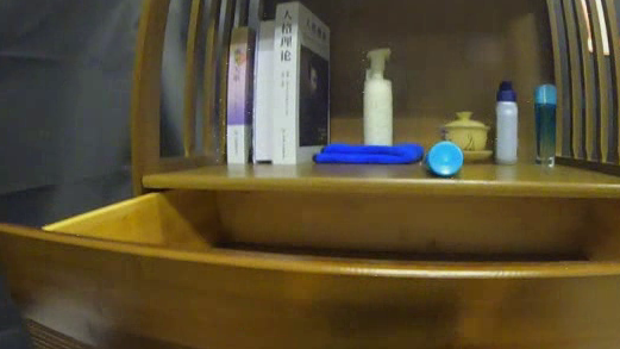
Query: I'm trying to tell which is farther from the camera, the white pump bottle at x=377, y=99 or the countertop at x=540, y=179.
Result: The farther one is the white pump bottle.
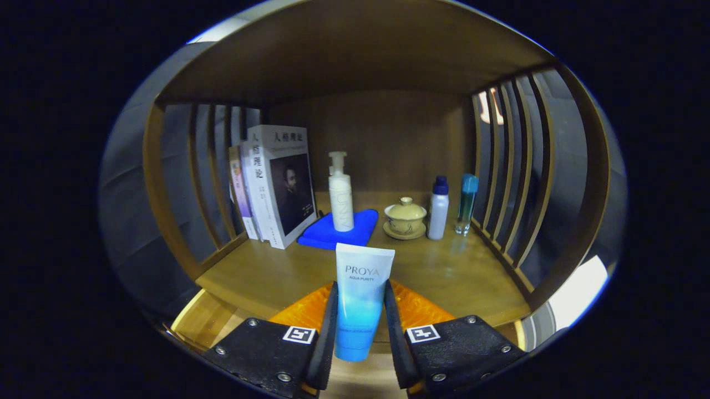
Query: I'm trying to tell which is farther from the camera, the wooden countertop at x=455, y=277 or the white-to-blue cosmetic tube at x=360, y=299.
Result: The farther one is the wooden countertop.
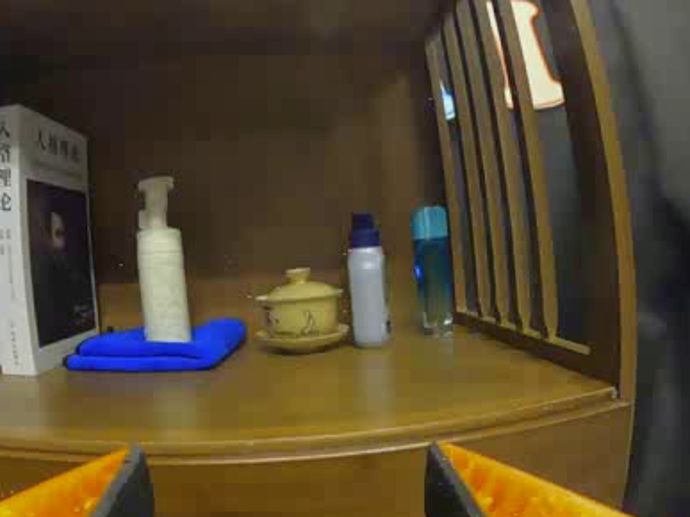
Query: I'm trying to tell which is farther from the camera, the brown wooden cabinet at x=214, y=514 or the tabletop stand upright books at x=27, y=237.
Result: The farther one is the tabletop stand upright books.
